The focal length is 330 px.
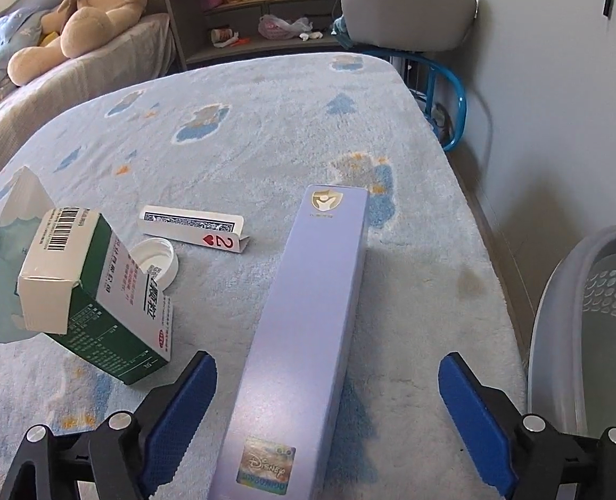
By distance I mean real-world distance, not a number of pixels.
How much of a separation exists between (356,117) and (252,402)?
0.275 metres

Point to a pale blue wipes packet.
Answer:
(3, 252)

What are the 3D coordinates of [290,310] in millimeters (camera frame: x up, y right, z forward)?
(-22, -6, 117)

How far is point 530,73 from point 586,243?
578 millimetres

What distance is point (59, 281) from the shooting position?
89 millimetres

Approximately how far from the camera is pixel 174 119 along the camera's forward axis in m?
0.342

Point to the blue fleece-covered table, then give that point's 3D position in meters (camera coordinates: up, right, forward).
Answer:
(249, 124), at (0.125, -0.059, 0.306)

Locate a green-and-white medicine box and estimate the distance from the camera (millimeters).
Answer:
(105, 306), 107 millimeters

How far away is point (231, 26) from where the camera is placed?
121.2cm

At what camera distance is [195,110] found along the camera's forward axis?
0.350 metres

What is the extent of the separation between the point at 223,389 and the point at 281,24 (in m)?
1.267

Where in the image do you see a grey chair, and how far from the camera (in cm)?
(409, 8), 61.8 cm

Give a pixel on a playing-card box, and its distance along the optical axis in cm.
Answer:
(192,228), 19.9 cm

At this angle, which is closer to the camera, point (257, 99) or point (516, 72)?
point (257, 99)

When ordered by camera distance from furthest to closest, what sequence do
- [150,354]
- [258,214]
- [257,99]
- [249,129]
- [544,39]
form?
[544,39], [257,99], [249,129], [258,214], [150,354]

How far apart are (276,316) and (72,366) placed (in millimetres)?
146

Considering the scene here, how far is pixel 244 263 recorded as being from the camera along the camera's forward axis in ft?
0.628

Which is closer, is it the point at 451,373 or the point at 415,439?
the point at 451,373

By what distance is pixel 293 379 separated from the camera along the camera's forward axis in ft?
0.327

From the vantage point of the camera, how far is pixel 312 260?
0.131 m

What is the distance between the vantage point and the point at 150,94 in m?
0.430

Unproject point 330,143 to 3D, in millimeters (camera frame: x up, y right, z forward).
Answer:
(90, 18, 267)

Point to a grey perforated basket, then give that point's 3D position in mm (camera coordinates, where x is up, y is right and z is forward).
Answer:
(547,338), at (-38, 107, 114)
